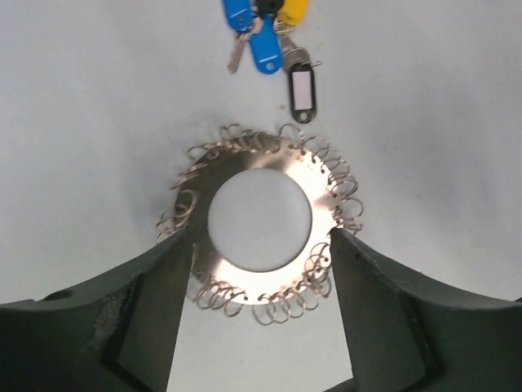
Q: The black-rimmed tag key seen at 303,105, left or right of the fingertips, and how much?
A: My estimate is 3.5 centimeters right.
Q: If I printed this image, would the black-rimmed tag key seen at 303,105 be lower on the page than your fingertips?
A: No.
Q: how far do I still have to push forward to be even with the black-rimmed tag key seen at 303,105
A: Still 14.2 centimeters.
